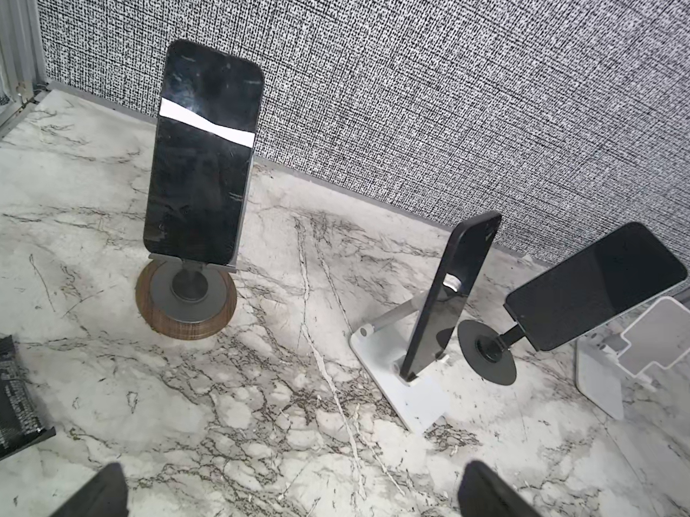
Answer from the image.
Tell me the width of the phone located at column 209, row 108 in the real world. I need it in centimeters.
About 7 cm.
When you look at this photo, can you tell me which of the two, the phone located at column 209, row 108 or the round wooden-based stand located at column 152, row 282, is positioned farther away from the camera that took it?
The round wooden-based stand.
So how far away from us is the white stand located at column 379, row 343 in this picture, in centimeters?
About 39 cm.
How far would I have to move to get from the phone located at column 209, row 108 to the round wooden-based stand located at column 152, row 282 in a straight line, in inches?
About 6 in.
